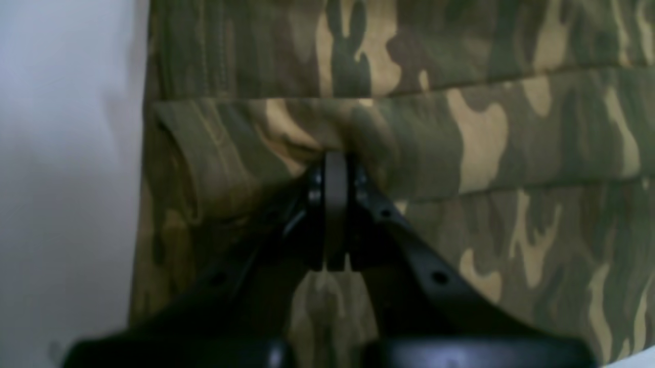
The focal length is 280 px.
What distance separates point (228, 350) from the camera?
0.126 feet

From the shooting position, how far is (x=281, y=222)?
0.270ft

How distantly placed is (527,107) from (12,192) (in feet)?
0.687

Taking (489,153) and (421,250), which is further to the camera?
(489,153)

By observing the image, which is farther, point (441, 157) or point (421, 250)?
point (441, 157)

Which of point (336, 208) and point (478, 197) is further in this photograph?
point (478, 197)

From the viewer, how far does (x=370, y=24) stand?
12.2 centimetres

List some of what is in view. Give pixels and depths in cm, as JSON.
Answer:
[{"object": "t-shirt", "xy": [485, 128], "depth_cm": 12.5}]

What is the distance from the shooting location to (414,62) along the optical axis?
0.414 feet

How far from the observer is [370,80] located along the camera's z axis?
0.404 feet

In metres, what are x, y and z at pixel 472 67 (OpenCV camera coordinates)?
(0.066, -0.056, 0.130)

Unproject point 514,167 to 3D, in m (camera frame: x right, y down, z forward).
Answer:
(0.084, -0.009, 0.128)

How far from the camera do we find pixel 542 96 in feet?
0.427

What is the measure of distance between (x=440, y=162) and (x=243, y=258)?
0.295ft

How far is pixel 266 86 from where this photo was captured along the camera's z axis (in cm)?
12.0

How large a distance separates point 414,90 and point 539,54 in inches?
2.53

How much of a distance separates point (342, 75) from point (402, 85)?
2.8cm

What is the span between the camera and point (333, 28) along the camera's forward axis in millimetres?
120
